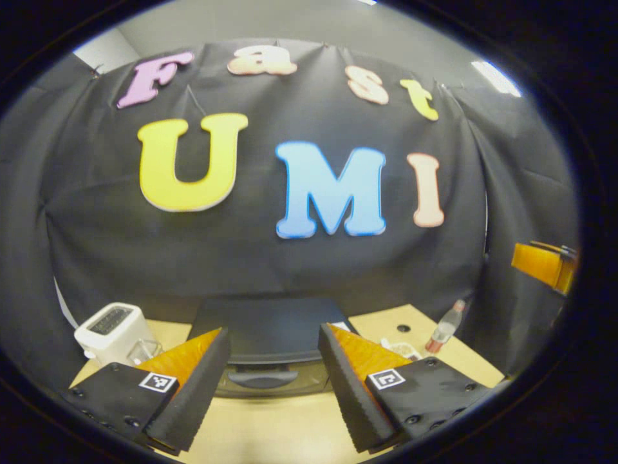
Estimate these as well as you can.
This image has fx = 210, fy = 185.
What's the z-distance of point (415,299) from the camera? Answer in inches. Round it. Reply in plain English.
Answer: The distance between the lens and point (415,299) is 33 inches.
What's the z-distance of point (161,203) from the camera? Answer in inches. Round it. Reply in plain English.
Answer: The distance between the lens and point (161,203) is 19 inches.
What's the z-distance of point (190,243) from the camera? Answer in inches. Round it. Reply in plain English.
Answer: The distance between the lens and point (190,243) is 21 inches.
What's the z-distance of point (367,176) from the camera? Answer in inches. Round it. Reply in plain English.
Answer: The distance between the lens and point (367,176) is 25 inches.
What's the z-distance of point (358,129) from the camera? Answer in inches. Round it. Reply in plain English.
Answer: The distance between the lens and point (358,129) is 24 inches.
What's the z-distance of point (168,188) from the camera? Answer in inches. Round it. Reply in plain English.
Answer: The distance between the lens and point (168,188) is 19 inches.
